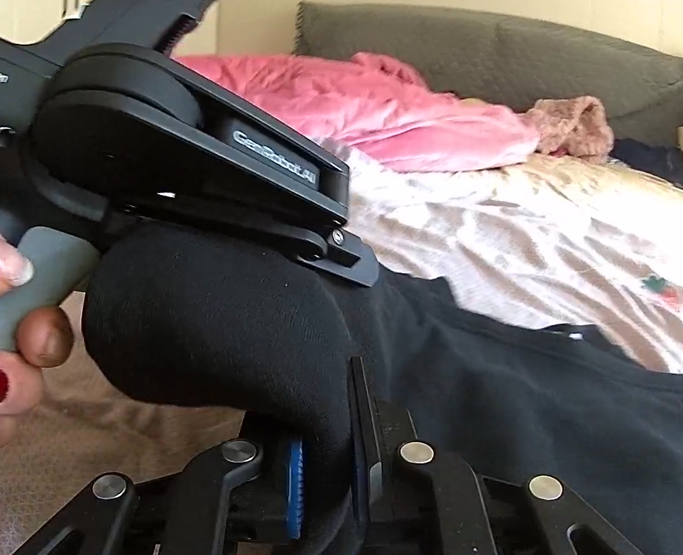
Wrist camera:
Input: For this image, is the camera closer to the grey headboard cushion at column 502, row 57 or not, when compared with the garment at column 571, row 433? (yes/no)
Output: No.
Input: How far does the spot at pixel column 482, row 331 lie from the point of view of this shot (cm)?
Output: Approx. 26.7 centimetres.
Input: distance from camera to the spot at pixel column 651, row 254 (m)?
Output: Approx. 0.458 metres.
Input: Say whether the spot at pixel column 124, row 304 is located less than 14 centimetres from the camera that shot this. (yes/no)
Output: Yes.
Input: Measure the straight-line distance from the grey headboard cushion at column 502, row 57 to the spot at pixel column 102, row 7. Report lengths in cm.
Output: Approx. 209.3 centimetres.
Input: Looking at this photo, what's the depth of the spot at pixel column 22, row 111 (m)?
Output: Approx. 0.064 metres.
